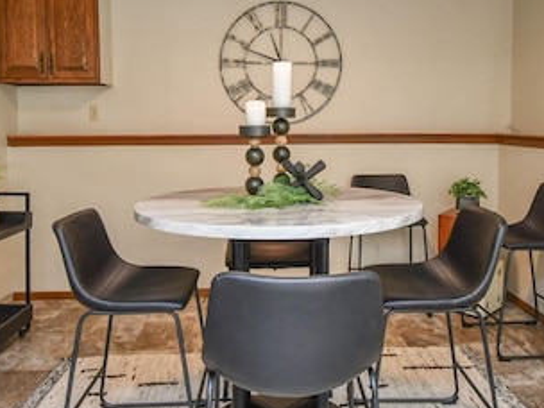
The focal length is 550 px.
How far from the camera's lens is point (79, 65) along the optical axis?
339cm

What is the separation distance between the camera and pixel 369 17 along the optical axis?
3.71m

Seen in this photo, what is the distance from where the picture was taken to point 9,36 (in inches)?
132

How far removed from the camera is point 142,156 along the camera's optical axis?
3.68m

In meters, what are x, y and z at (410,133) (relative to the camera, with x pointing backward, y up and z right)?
(-3.77, 0.50, 0.97)

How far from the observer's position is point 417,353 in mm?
2759

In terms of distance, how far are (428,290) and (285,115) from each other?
2.47 feet

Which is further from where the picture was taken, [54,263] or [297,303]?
[54,263]

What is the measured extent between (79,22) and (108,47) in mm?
298

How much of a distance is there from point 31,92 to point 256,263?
2.39 metres

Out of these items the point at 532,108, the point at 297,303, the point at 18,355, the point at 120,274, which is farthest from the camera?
the point at 532,108

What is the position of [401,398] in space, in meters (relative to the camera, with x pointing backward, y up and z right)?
(-2.31, -0.78, 0.53)

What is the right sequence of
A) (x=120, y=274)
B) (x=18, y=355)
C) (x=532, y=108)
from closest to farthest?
(x=120, y=274), (x=18, y=355), (x=532, y=108)

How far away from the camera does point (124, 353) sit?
2.84 metres

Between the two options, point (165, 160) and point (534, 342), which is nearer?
point (534, 342)

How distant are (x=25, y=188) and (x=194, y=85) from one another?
1.29 meters

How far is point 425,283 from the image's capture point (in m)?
1.86

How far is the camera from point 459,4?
3694mm

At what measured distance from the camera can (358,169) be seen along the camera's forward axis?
12.2 ft

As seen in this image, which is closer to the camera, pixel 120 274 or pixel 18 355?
pixel 120 274

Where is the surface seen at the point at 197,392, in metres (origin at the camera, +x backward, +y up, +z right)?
(-2.39, -0.77, -0.30)

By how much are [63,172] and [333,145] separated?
70.6 inches

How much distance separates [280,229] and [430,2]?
2.90 m
